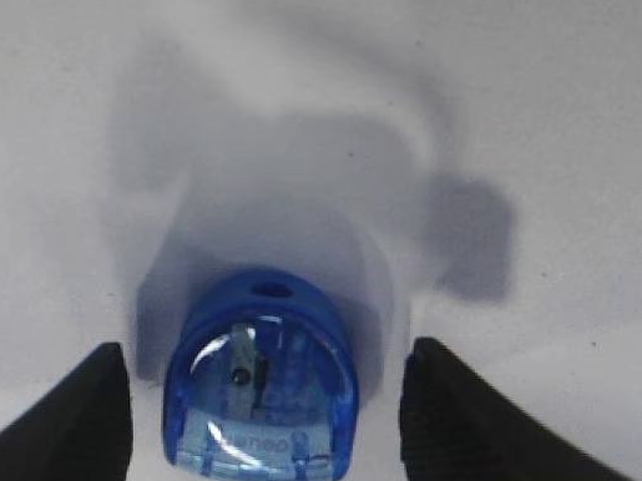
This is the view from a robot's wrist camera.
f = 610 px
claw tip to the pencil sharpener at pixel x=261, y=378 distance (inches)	0.3
